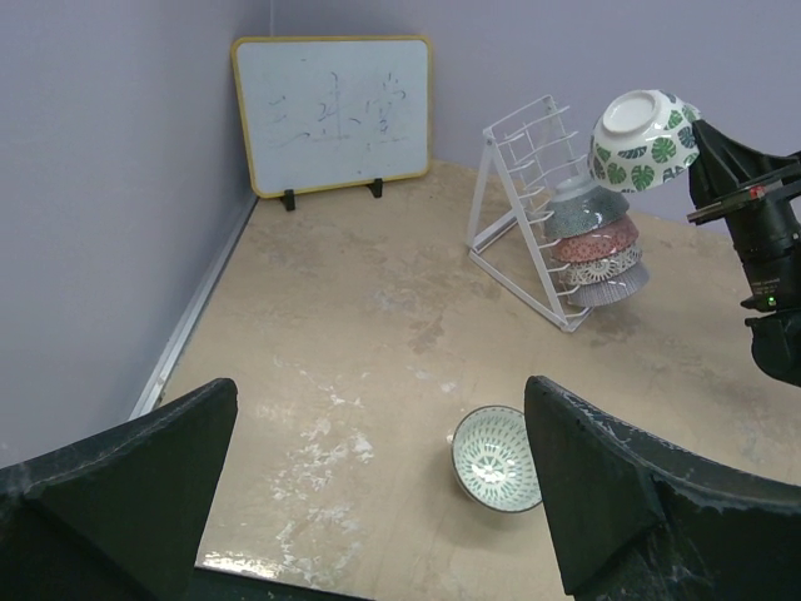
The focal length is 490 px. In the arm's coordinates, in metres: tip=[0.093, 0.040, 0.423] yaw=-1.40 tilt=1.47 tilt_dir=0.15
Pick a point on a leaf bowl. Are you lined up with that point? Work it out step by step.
Leaf bowl: pixel (643, 144)
Where the gripper would land if lowered straight down: (315, 577)
Gap right in the picture ≈ 0.272 m
Gap up in the picture ≈ 0.344 m
Picture right, in the arm's axes = (cos(yaw), sin(yaw)) = (cos(-1.40), sin(-1.40)) = (0.170, -0.985)
Picture up, in the arm's axes = (-sin(yaw), cos(yaw)) = (0.985, 0.170)
Move = gap right × picture right + gap up × picture up = 0.272 × (0.170, -0.985) + 0.344 × (0.985, 0.170) = (0.385, -0.209) m
Goal = tip + move = (0.093, 0.040) + (0.385, -0.209) = (0.478, -0.169) m
Length of the move = √(0.385² + (-0.209)²) = 0.438 m
Lined up (within 0.02 m)? 0.438 ≥ 0.02, so no
